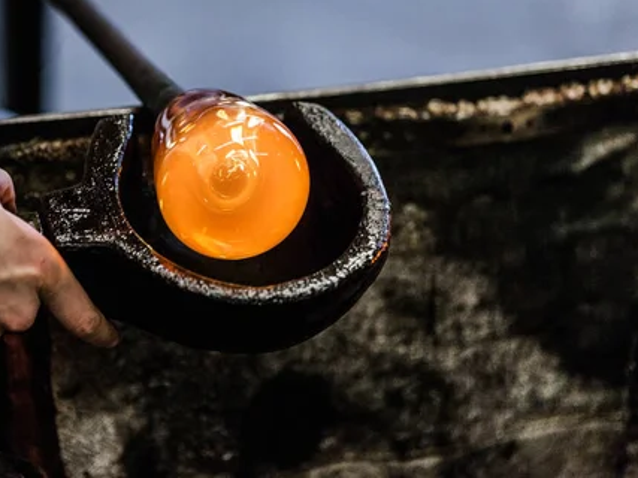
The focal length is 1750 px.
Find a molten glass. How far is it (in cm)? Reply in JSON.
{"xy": [227, 175], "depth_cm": 72.7}
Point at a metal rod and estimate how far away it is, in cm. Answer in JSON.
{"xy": [82, 15], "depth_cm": 103.0}
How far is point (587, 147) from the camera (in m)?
0.890
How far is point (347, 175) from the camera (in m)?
0.781
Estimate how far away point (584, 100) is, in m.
0.879
